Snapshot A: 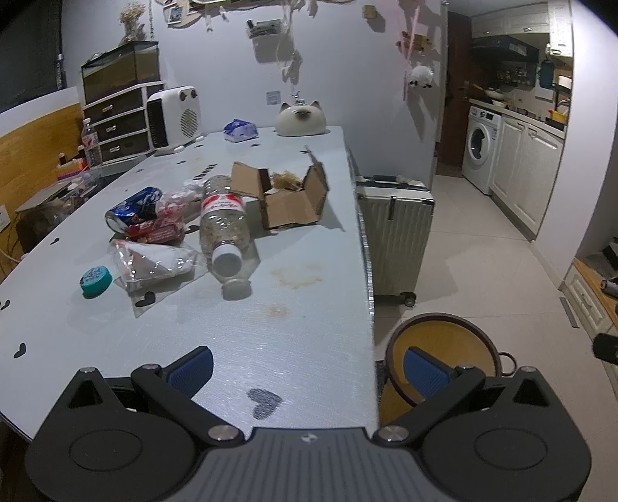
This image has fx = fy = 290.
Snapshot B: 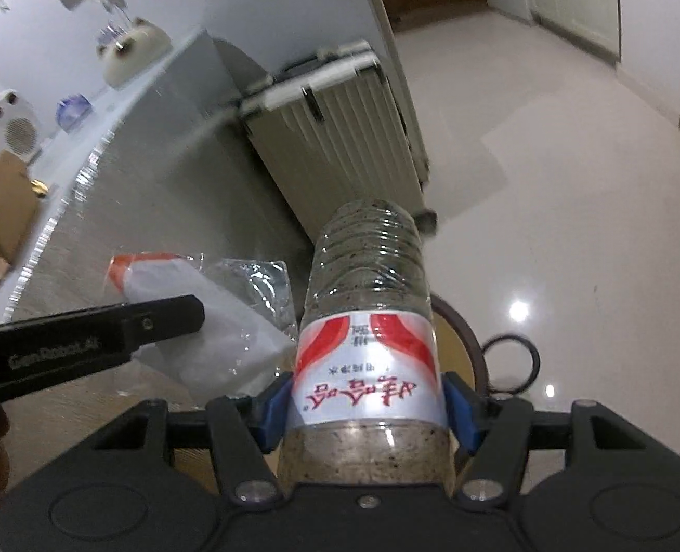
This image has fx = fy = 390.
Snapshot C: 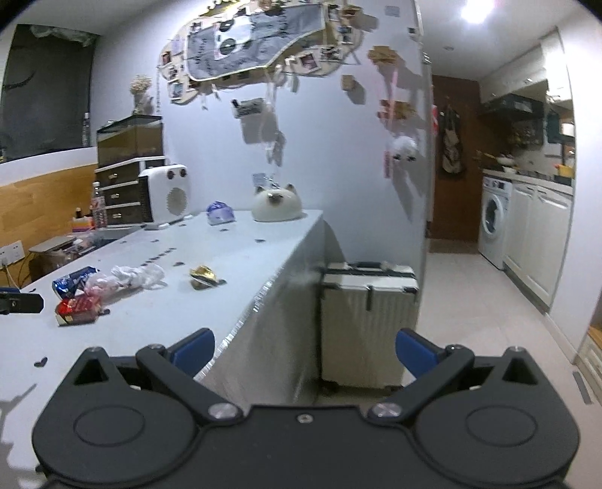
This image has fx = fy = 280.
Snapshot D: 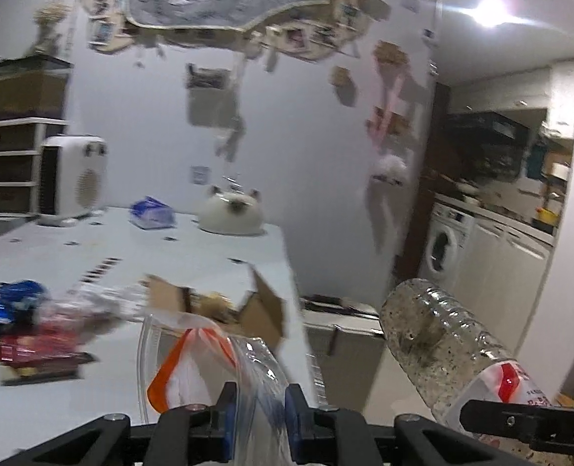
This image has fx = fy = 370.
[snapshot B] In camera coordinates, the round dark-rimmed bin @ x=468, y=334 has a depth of 33.6 centimeters.
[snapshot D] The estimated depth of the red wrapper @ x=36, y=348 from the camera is 30.2 centimeters.
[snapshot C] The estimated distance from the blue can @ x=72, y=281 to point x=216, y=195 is 85.4 centimeters.
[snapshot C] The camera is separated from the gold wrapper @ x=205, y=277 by 48.3 centimeters.
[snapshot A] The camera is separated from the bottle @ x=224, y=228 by 31.8 centimeters.
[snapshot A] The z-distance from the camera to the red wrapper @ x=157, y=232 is 37.4 centimeters.
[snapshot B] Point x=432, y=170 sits 128.2 centimeters from the camera.
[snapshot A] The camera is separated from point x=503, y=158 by 193.3 centimeters.
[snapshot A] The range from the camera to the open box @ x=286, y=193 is 49.1 centimeters.
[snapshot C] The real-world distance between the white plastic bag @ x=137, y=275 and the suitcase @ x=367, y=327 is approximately 77.4 centimeters.
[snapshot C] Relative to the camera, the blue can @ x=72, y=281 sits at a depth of 39.6 centimeters.
